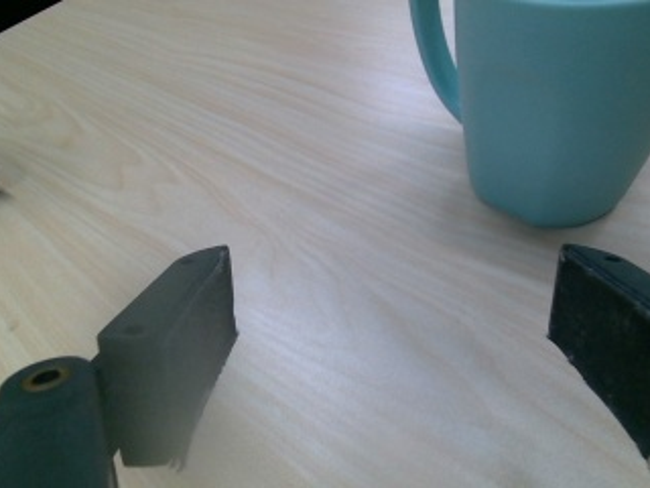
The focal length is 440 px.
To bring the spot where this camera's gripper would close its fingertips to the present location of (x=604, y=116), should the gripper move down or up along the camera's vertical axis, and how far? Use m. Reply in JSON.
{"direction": "up", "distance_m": 0.048}

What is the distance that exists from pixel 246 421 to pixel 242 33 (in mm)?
326

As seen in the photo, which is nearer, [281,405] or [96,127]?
[281,405]

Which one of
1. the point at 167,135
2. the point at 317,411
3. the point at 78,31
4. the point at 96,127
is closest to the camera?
the point at 317,411

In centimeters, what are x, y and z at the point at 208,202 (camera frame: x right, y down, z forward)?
(-6.5, -2.3, 25.2)

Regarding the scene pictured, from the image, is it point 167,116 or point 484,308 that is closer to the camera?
point 484,308

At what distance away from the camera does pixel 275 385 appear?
0.17m

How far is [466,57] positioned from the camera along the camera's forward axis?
0.15 metres

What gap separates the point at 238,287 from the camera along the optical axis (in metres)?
0.21

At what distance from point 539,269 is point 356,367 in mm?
86

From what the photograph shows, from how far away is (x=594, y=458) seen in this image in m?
0.14

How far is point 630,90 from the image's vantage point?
12.8cm

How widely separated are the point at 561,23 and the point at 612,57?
18 mm

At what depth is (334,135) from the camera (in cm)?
26.5

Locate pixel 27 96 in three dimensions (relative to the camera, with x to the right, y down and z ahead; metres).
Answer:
(-0.253, -0.126, 0.390)

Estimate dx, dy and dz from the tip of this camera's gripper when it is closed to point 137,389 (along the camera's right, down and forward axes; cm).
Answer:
(-4.4, 1.5, -4.4)

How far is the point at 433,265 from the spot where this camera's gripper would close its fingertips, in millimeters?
87

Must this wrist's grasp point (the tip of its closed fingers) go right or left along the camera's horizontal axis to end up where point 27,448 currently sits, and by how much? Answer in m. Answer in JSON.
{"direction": "left", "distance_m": 0.049}

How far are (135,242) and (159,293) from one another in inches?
7.09

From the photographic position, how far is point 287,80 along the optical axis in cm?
31.5

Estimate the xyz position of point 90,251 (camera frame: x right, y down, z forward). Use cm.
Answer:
(-12.7, 0.4, 24.8)

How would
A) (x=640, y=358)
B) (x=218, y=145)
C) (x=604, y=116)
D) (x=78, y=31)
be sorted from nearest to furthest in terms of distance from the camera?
(x=640, y=358) < (x=604, y=116) < (x=218, y=145) < (x=78, y=31)

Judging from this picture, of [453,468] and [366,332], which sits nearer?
[453,468]

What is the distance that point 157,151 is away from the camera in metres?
0.29

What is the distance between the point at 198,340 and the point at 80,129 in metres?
0.32

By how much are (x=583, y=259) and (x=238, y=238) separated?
172mm

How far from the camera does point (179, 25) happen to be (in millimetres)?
416
